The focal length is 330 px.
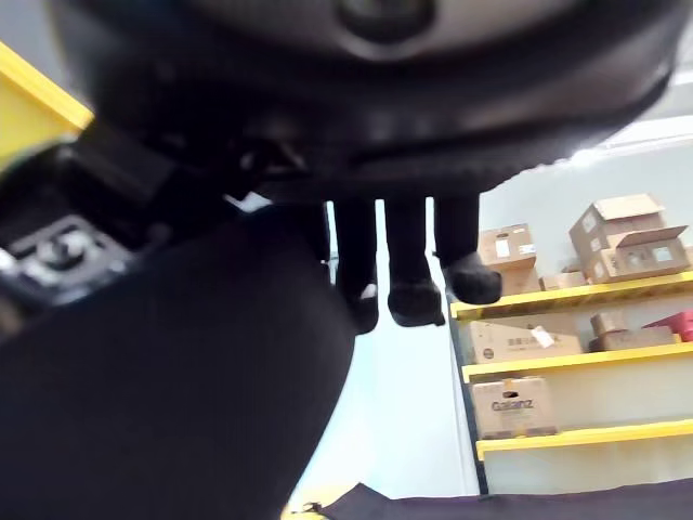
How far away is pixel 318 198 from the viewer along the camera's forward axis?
0.07 meters

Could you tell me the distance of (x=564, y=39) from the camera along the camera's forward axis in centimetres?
4.2

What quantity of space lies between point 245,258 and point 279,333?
0.052 ft

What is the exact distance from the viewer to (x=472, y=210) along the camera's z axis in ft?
0.38

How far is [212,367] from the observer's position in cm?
5.3

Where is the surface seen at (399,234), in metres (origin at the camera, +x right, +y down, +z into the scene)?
(0.015, -0.011, 0.114)

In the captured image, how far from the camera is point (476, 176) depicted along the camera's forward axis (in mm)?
65

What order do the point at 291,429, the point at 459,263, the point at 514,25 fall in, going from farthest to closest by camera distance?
the point at 459,263
the point at 291,429
the point at 514,25

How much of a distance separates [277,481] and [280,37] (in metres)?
0.07

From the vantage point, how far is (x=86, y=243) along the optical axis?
0.161 ft

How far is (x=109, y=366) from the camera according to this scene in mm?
45

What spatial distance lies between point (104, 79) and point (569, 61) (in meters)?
0.07

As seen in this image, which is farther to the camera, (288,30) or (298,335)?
(298,335)

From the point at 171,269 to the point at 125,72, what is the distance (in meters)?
0.03

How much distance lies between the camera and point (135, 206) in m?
0.05

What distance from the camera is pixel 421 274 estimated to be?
0.13 metres

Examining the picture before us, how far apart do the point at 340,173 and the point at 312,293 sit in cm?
2.8

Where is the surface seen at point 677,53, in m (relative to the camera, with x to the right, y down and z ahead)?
(0.048, -0.032, 0.046)

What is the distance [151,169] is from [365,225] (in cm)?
6.9

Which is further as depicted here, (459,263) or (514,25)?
(459,263)

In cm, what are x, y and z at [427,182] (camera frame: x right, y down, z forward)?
(1.5, -1.7, 6.6)

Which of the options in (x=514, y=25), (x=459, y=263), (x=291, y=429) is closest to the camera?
(x=514, y=25)

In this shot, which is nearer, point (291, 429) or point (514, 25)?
point (514, 25)
